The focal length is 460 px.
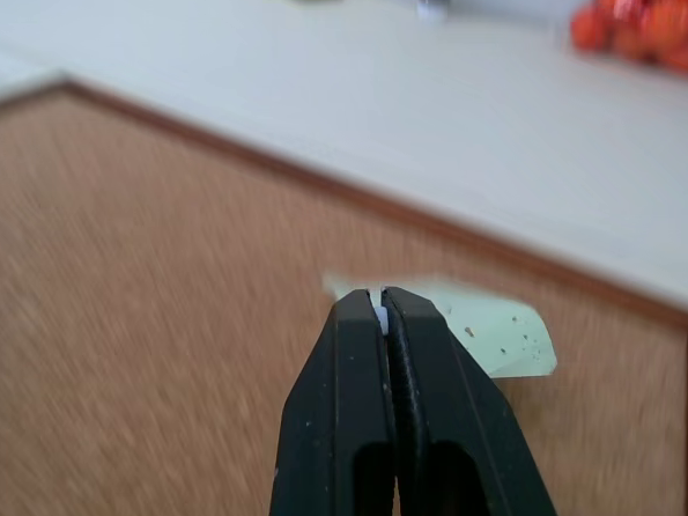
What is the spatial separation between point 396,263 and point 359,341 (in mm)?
112

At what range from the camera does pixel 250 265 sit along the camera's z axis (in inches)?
6.90

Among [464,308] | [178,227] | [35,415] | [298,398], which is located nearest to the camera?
[298,398]

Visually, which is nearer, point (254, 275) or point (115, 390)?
point (115, 390)

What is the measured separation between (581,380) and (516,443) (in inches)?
4.02

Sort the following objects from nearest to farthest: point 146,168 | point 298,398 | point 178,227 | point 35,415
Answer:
point 298,398, point 35,415, point 178,227, point 146,168

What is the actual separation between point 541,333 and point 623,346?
3.1 cm

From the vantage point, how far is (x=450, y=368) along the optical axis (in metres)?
0.069

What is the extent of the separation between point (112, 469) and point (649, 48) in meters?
0.525

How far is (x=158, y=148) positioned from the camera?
0.770ft

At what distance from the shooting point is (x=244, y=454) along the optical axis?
121 mm

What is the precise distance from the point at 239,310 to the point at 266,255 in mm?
30

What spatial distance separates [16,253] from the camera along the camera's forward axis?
171 mm

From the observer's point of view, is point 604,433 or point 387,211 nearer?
point 604,433

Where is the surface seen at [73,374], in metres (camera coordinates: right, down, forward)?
(-0.082, 0.035, 0.134)

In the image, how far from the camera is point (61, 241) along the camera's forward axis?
177 mm

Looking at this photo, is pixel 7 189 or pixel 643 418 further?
pixel 7 189

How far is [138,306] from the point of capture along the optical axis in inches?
6.14

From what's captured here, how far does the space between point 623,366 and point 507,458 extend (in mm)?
119

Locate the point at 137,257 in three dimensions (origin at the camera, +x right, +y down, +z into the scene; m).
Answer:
(-0.080, 0.000, 0.174)

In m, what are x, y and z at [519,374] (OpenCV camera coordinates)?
(0.055, 0.036, 0.142)

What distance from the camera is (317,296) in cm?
16.6

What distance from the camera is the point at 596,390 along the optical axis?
0.475 ft
